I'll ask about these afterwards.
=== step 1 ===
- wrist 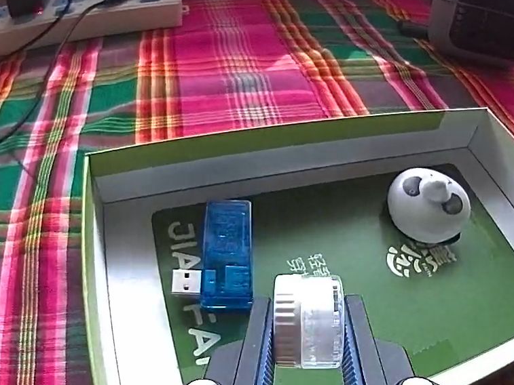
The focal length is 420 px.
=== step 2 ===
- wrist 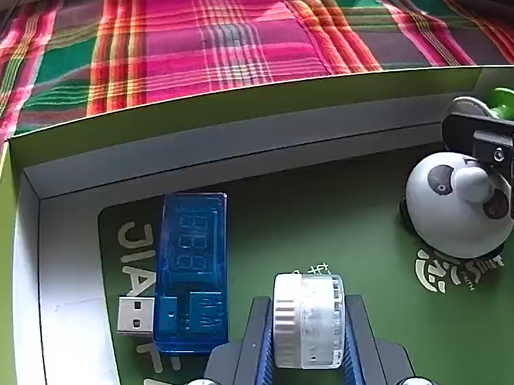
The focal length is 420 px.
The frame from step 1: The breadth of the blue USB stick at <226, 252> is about 2.1cm.
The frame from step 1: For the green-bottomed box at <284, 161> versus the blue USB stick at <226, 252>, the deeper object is the green-bottomed box.
